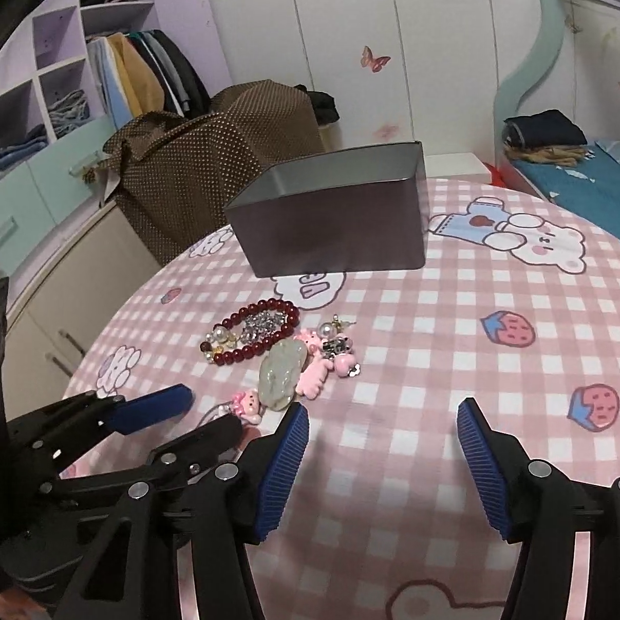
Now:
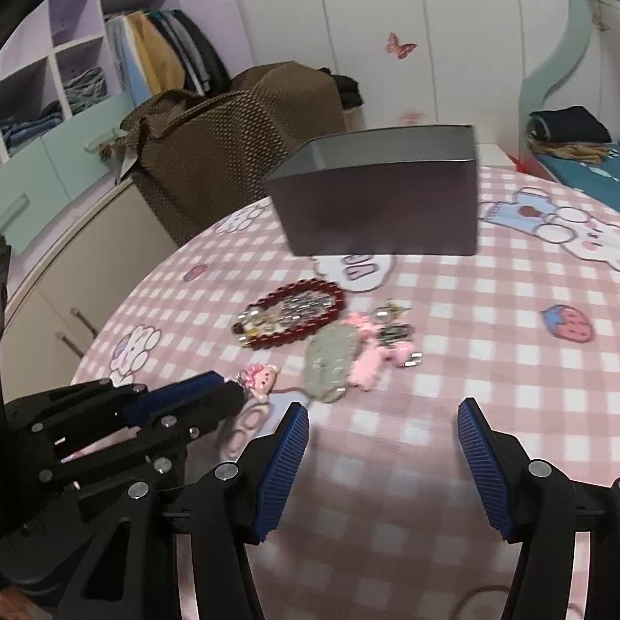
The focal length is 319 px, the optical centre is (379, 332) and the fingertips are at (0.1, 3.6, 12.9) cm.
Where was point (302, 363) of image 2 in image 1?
[257, 376]
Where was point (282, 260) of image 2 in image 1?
[247, 282]
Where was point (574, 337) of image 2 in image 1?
[513, 342]
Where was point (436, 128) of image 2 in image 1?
[387, 147]
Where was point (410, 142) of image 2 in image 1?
[362, 164]
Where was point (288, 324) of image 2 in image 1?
[248, 342]
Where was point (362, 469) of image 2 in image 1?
[310, 469]
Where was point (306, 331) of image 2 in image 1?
[263, 347]
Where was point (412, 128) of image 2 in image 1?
[366, 148]
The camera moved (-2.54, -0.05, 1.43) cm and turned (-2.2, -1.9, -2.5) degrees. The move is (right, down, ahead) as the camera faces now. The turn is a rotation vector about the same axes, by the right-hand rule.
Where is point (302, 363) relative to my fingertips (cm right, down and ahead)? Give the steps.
In image 1: (257, 376)
Lens distortion: too large to triangulate
Depth by eye ≈ 17.1 cm
Right of the camera = (x - centre x) × depth / focal length = (302 - 379) × 17.1 / 319 = -4.1 cm
Down from the camera = (y - centre y) × depth / focal length = (363 - 332) × 17.1 / 319 = 1.7 cm
From the fingertips = (right, down, depth) - fingertips = (-4.1, 1.7, 17.1) - (0.1, 3.6, 12.9) = (-4.2, -1.9, 4.2) cm
Between the fingers? no
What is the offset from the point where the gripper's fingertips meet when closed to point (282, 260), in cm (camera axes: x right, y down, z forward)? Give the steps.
In image 1: (247, 282)
Lens distortion: too large to triangulate
Depth by eye ≈ 24.1 cm
Right of the camera ≈ -7.7 cm
Down from the camera ≈ -5.7 cm
From the fingertips = (right, down, depth) - fingertips = (-7.7, -5.7, 24.1) - (0.1, 3.6, 12.9) = (-7.8, -9.3, 11.2) cm
Between the fingers? no
